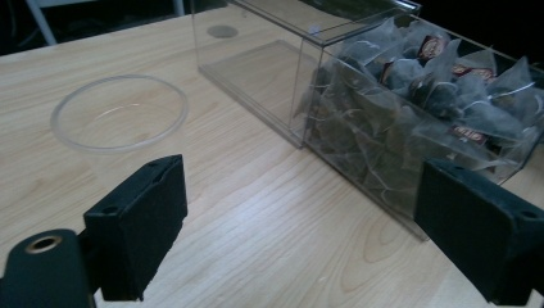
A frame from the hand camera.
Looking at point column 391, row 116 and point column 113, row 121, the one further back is point column 113, row 121.
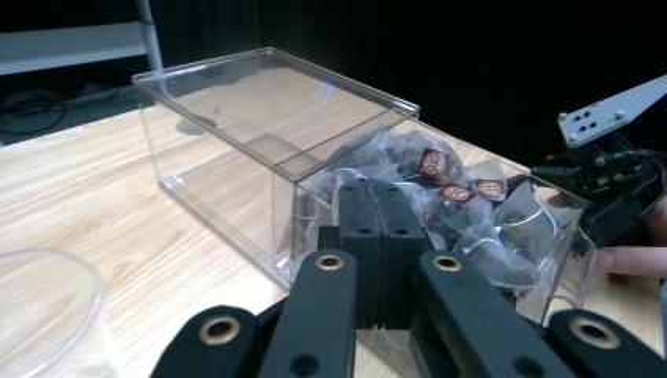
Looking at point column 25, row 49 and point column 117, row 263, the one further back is point column 25, row 49.
